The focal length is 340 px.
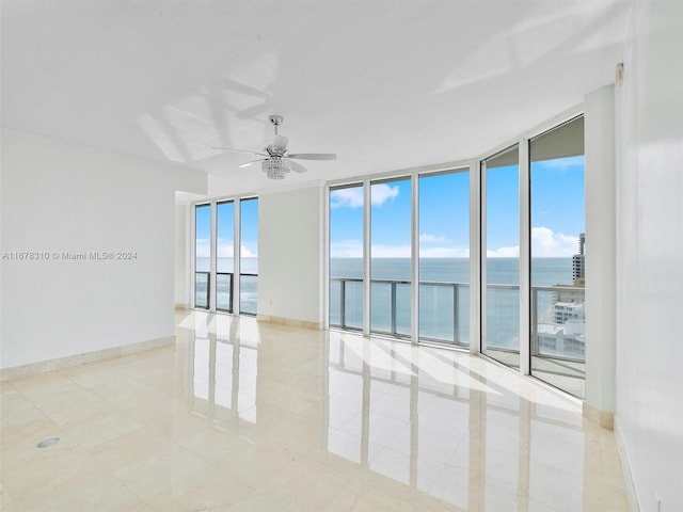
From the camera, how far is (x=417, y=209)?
18.1 ft

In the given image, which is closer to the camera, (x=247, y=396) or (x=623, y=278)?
(x=623, y=278)

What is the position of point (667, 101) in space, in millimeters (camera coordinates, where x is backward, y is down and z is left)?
(-1314, -595, -1259)

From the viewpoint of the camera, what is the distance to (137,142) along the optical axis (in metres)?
4.32

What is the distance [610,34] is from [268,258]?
6173 mm

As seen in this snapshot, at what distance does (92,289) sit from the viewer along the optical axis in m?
4.56

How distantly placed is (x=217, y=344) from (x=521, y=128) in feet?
16.9

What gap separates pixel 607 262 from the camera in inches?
113

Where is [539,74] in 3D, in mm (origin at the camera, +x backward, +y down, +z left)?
(-2695, -1440, -1567)

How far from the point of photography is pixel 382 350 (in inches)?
202

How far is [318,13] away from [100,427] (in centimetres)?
344

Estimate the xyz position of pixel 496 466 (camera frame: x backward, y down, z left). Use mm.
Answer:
(-2281, 1412, -1040)

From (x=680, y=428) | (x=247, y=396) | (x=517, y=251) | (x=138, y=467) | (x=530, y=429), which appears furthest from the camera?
(x=517, y=251)

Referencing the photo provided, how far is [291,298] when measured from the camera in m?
6.88

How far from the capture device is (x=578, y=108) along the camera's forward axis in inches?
126

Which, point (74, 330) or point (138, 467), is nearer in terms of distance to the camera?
point (138, 467)

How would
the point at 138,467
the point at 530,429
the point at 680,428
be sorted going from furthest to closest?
the point at 530,429, the point at 138,467, the point at 680,428

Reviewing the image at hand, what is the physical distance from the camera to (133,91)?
9.67ft

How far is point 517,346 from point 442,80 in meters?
3.26

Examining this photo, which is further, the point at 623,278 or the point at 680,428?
the point at 623,278

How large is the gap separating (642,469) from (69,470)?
3.33m

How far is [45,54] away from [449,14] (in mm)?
2794

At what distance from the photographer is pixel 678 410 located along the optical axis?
3.88ft
